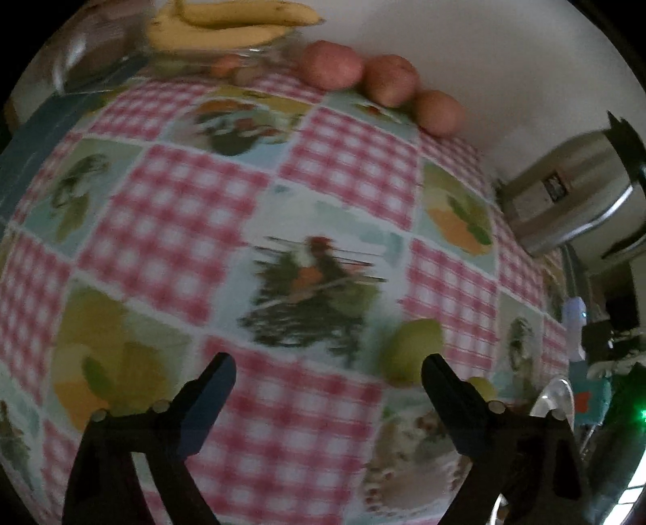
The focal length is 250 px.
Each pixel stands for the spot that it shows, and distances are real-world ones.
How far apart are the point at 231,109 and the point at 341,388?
0.27 meters

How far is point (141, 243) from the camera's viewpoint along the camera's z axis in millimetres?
136

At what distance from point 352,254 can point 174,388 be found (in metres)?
0.15

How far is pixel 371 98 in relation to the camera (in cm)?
25.6

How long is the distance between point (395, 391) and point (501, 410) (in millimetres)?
105

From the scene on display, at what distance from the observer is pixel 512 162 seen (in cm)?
31.3

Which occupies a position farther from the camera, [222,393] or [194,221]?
[194,221]

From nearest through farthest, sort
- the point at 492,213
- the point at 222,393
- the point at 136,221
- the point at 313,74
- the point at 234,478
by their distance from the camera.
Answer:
the point at 222,393 → the point at 234,478 → the point at 136,221 → the point at 313,74 → the point at 492,213

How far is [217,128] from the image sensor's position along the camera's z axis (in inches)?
6.96

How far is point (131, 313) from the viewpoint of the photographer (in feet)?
0.40

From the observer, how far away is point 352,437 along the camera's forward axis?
14.4 cm

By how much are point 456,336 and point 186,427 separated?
0.20 m

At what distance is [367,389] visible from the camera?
0.513ft

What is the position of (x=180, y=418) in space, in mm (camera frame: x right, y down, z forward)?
(-47, 43, 61)

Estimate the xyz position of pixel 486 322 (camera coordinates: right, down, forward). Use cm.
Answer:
(15.7, 3.7, 20.7)

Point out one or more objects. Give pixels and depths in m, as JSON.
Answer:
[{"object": "bench", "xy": [194, 210], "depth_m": 0.154}]

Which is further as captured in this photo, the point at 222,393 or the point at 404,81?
the point at 404,81

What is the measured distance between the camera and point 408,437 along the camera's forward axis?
154 millimetres
